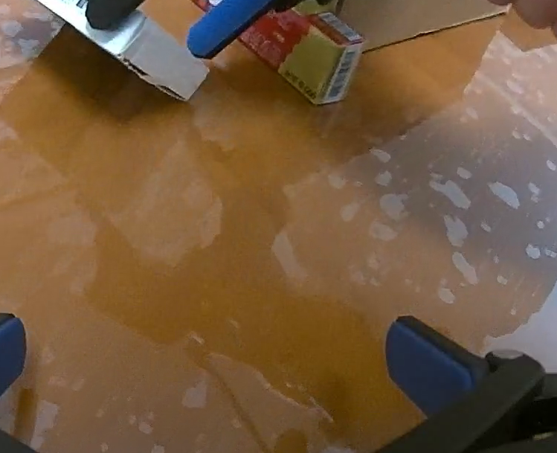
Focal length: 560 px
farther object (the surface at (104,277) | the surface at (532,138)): the surface at (532,138)
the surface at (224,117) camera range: 26 centimeters
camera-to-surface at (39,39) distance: 26 centimeters
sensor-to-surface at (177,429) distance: 16 centimeters
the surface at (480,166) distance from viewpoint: 30 centimeters
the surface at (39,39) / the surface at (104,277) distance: 15 centimeters
